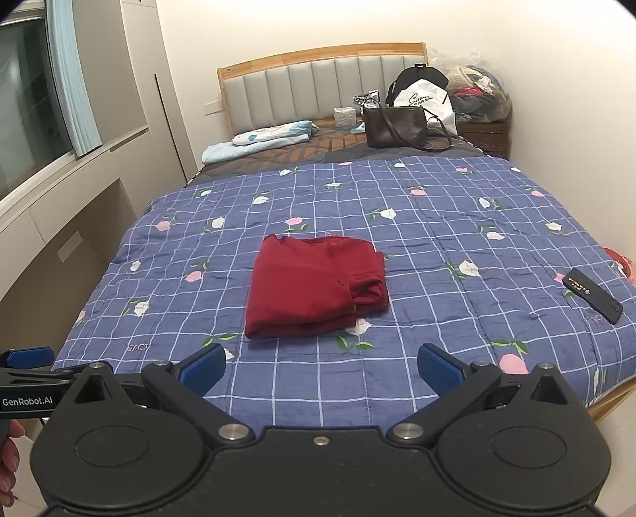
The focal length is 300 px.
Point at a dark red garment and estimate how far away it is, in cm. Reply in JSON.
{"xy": [312, 286], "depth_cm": 52.6}
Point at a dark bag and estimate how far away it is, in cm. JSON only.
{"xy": [387, 126], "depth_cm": 128.8}
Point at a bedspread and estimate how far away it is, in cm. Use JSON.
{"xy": [477, 246], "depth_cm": 63.9}
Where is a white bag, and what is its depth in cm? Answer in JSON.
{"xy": [425, 94], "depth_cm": 142.3}
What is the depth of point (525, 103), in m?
1.505
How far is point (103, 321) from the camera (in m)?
0.611
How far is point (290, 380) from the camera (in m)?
0.453
